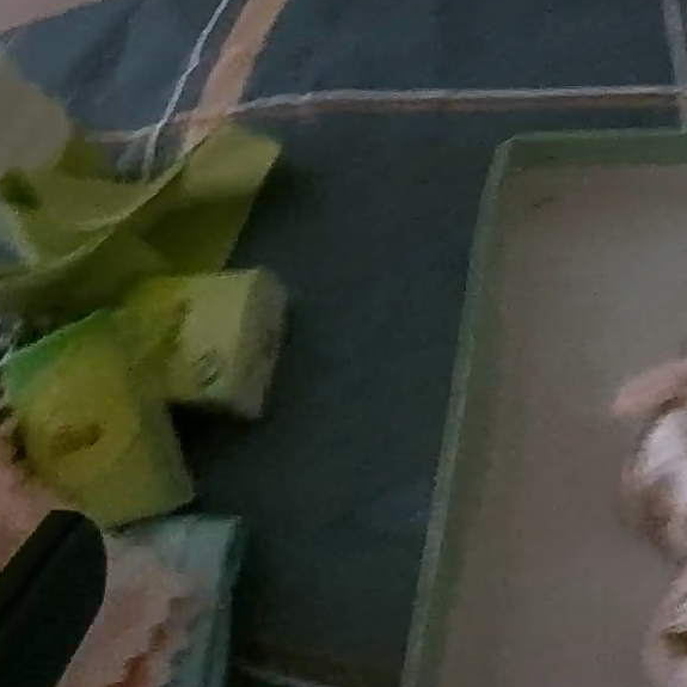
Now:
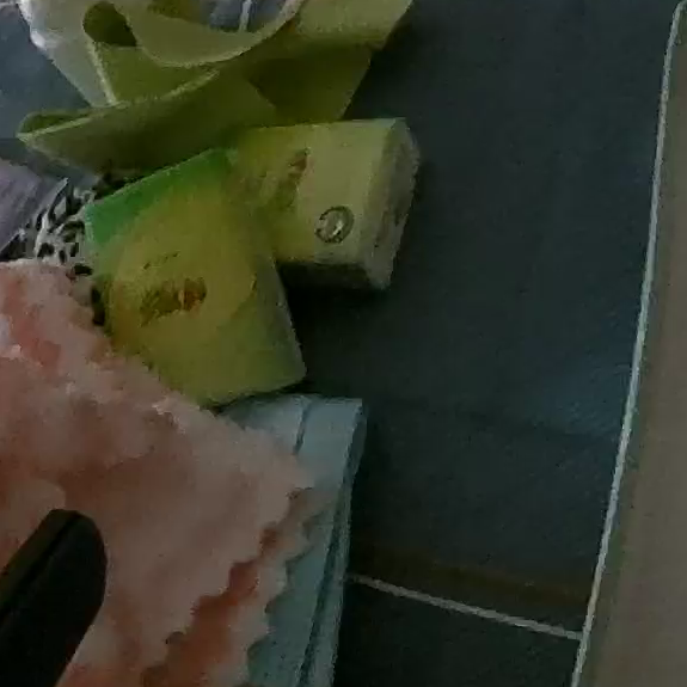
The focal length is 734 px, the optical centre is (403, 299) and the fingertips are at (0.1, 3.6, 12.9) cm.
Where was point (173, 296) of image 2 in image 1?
[77, 436]
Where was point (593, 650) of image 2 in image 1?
out of view
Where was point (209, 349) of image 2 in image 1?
[107, 480]
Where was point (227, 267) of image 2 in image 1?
[118, 410]
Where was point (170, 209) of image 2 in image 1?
[70, 362]
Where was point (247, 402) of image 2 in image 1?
[141, 523]
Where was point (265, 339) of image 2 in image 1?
[152, 471]
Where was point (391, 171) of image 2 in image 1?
[257, 315]
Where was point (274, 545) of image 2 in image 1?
[162, 642]
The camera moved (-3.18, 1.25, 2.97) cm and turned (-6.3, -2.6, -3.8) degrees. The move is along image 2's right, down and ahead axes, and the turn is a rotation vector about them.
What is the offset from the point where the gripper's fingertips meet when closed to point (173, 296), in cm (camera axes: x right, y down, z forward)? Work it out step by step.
Same point in image 1: (77, 436)
Lens distortion: too large to triangulate
Depth by eye: about 17.9 cm
Right of the camera: about -5.8 cm
Down from the camera: about -0.1 cm
Offset = (right, down, depth) - fingertips = (-5.8, -0.1, 17.9) - (0.1, 3.6, 12.9) = (-5.9, -3.7, 5.0) cm
Between the fingers? no
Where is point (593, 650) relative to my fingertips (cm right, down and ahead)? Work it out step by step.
Same point in image 1: out of view, so can't triangulate
Depth by eye: about 13.3 cm
Right of the camera: about 3.8 cm
Down from the camera: about 7.1 cm
Offset = (right, down, depth) - fingertips = (3.8, 7.1, 13.3) - (0.1, 3.6, 12.9) = (3.7, 3.5, 0.4) cm
Between the fingers? no
